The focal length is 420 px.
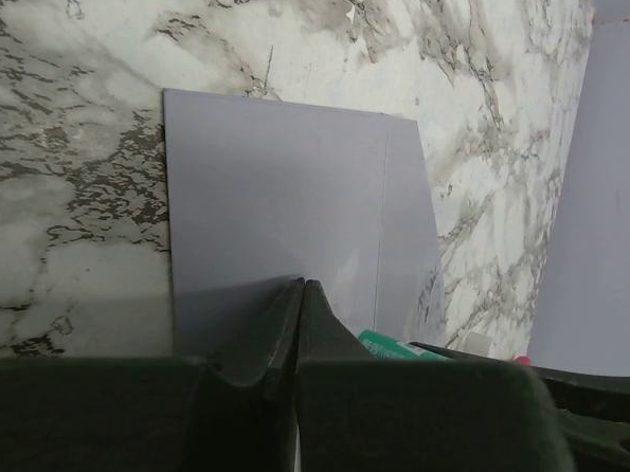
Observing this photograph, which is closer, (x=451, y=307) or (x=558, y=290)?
(x=451, y=307)

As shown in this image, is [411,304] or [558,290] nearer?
[411,304]

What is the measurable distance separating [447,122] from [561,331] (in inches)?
21.50

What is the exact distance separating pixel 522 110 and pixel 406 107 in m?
0.229

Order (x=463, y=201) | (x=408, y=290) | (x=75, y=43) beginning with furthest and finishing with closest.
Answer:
(x=463, y=201), (x=408, y=290), (x=75, y=43)

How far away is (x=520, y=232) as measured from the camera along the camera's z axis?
1.466 feet

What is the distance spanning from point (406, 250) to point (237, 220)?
121 millimetres

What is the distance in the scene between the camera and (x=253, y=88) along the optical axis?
0.123 metres

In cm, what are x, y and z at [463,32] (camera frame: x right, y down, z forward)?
(8.5, -11.6, 23.4)

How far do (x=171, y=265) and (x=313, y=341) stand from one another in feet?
0.154

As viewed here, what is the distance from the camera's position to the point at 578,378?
14.3 centimetres

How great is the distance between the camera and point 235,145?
12.1 cm

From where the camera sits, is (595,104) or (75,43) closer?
(75,43)

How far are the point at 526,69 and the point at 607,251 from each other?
1.300ft

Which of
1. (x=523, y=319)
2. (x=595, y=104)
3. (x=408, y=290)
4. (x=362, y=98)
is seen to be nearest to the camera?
(x=362, y=98)

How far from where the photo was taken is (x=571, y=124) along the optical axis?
59.4 centimetres

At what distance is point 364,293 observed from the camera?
7.65 inches

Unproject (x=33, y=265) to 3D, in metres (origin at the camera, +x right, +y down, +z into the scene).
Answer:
(-0.058, 0.006, 0.086)

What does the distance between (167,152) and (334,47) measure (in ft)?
0.253

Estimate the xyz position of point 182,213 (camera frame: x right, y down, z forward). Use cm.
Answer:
(-3.5, -0.6, 11.1)

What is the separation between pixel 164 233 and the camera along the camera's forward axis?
10.8 cm

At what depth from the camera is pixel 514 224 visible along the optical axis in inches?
16.45

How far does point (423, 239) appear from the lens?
0.784 feet
